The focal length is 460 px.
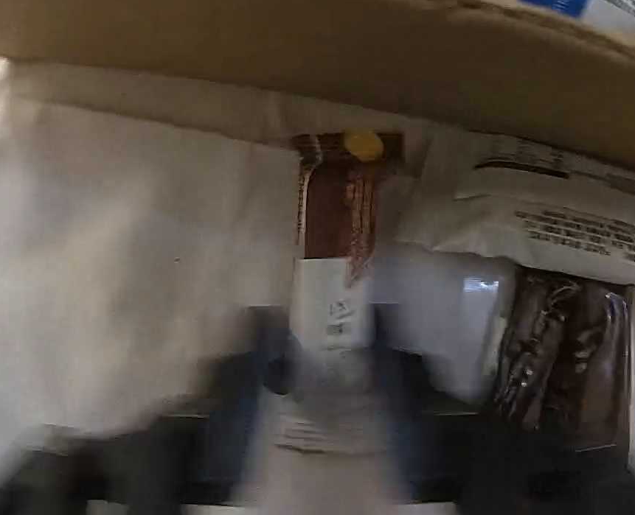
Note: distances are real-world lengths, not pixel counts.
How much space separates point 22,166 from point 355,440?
142 mm

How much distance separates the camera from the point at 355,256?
0.112m

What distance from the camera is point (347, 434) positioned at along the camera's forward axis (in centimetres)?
11.4

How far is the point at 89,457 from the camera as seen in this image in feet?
0.220

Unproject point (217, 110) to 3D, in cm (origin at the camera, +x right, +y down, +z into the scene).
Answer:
(-3.0, -4.3, 12.7)

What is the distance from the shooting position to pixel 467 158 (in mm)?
115

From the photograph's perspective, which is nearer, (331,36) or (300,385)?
(331,36)

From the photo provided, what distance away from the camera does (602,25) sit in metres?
0.082

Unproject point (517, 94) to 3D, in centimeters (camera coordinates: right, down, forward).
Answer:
(3.3, -2.6, 6.5)

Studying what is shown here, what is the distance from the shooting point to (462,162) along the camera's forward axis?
11.6cm

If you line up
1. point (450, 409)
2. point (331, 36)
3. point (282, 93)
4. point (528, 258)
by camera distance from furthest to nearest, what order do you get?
point (282, 93) > point (528, 258) > point (450, 409) > point (331, 36)

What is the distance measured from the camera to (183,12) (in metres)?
0.057

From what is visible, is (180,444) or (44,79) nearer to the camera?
(180,444)

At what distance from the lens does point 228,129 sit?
0.127 meters

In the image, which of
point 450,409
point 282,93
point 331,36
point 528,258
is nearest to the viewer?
point 331,36

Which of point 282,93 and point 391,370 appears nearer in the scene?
point 391,370

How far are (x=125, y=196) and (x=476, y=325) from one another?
0.359 ft

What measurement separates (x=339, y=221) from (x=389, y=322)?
2.8 centimetres

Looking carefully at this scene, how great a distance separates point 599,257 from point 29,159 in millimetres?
178

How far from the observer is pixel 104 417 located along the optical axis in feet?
0.407

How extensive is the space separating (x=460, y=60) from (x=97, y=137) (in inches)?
4.77

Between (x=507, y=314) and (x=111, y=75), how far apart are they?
14.3 cm

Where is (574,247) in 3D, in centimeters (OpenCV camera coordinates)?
(6.1, -0.1, 9.6)
